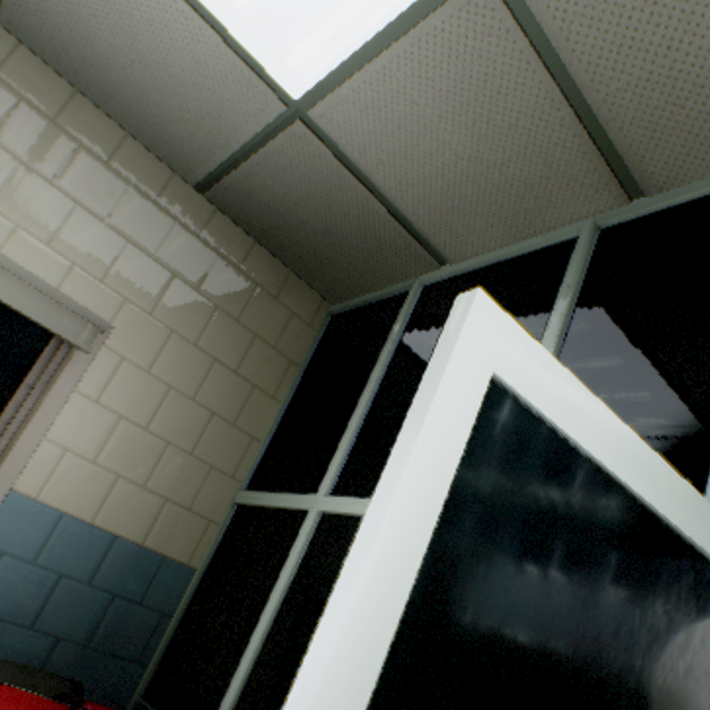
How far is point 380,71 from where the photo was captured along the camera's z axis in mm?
2369

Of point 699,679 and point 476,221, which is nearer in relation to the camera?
point 699,679

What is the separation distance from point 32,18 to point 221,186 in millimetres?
920

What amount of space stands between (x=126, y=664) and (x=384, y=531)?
8.95 ft

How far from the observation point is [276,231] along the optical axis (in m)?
3.47

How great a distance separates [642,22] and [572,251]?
0.82 m

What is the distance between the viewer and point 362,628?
0.70 m

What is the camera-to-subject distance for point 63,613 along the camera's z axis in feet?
9.16

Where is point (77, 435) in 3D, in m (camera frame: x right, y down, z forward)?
(-1.24, 0.39, 2.96)

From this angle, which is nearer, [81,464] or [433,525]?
[433,525]

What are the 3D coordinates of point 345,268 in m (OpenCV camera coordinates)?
(-0.03, -0.43, 3.48)

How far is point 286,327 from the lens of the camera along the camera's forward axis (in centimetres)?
369

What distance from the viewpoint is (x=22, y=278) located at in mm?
2892

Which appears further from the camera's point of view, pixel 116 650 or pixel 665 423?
pixel 116 650

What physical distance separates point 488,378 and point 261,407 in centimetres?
274

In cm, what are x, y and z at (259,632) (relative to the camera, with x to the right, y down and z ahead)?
(-38, 113, 244)

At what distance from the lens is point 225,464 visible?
3.34m

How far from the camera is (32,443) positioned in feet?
9.31

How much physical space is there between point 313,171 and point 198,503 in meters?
1.70

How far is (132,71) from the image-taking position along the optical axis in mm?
2951

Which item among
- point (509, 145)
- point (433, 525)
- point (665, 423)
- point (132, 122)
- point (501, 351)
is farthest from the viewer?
point (132, 122)

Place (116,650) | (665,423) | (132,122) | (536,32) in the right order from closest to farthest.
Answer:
(665,423) → (536,32) → (116,650) → (132,122)

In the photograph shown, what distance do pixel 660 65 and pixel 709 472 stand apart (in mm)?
1200
